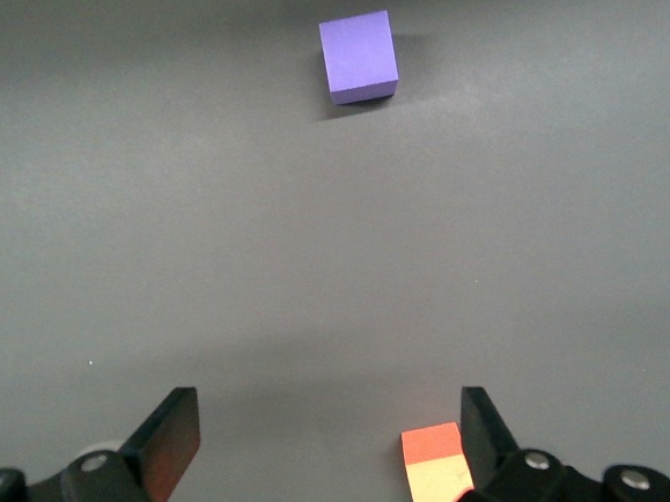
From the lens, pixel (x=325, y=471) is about 0.498 m away.
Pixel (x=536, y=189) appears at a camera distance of 0.446 m.
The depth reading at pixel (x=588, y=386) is 0.464 m.
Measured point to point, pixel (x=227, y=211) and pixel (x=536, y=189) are 0.319 m apart.
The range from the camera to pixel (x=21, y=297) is 0.502 m.
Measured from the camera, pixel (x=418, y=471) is 0.428 m away.
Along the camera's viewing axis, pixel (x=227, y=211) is 0.473 m out.
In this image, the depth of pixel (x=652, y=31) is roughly 0.421 m.
